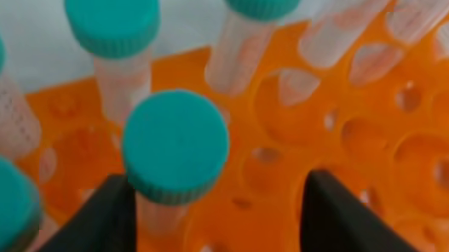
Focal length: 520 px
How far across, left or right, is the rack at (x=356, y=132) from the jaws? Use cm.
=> right by 5.0 cm
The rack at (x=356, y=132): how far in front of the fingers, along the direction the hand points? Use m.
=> roughly 0.059 m
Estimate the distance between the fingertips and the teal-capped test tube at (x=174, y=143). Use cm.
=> roughly 4.1 cm
